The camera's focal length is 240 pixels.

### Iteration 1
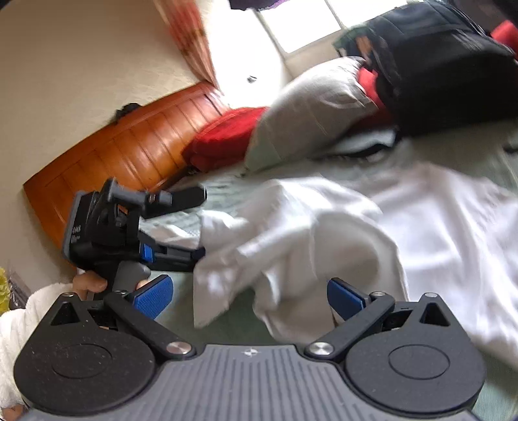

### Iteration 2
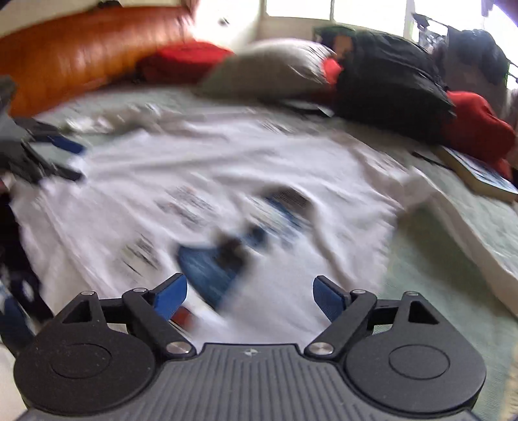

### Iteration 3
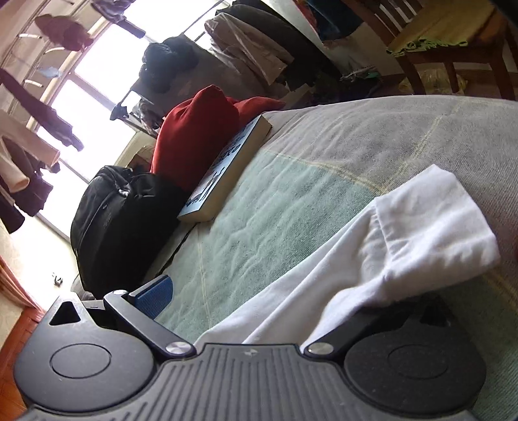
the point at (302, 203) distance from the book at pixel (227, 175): 9.6 inches.
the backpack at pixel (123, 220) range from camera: 18.7 inches.
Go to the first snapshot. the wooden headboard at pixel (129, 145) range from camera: 49.2 inches.
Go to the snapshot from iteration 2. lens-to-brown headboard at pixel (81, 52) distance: 31.5 inches.
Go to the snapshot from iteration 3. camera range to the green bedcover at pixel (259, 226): 9.8 inches.
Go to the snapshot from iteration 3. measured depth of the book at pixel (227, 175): 16.9 inches.
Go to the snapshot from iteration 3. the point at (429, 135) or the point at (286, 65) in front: The point at (429, 135).
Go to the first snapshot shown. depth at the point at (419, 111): 12.6 inches.
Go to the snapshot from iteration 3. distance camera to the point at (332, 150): 9.0 inches.
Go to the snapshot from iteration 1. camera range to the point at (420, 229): 7.8 inches.
